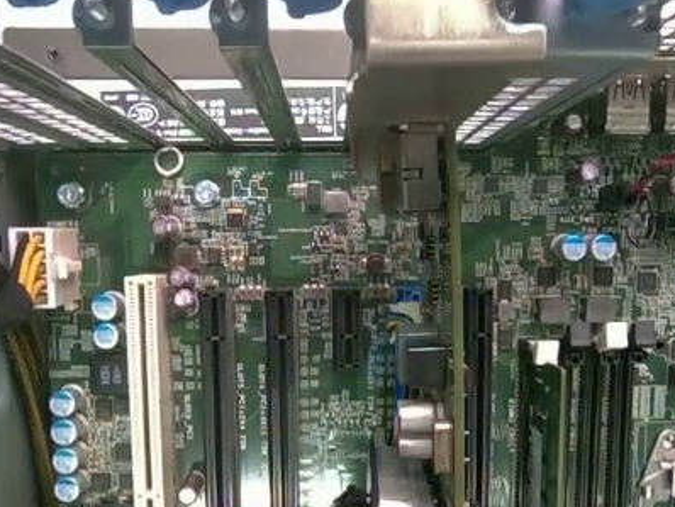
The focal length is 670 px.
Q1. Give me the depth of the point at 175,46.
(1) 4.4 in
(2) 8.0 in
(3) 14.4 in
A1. (1)

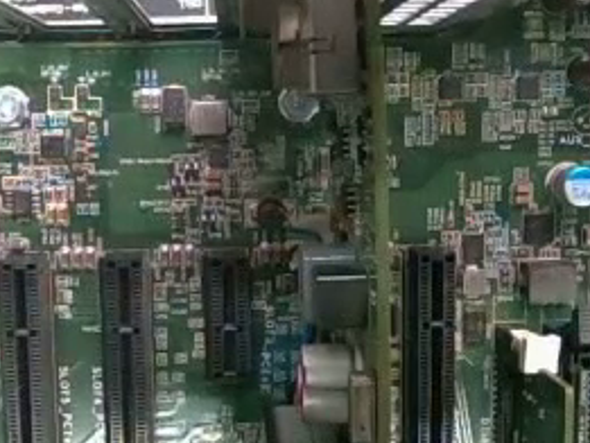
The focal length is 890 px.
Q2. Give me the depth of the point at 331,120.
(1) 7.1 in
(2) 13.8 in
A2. (1)

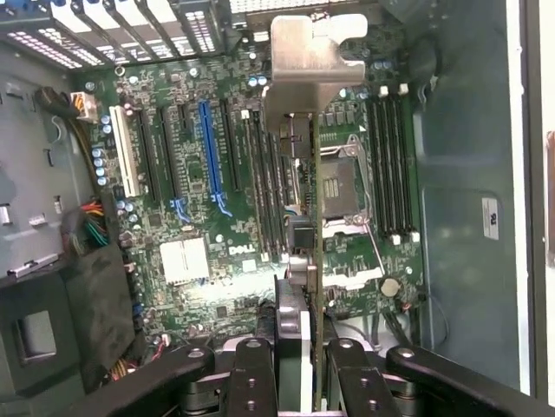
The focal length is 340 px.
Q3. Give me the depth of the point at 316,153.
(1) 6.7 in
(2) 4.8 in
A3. (2)

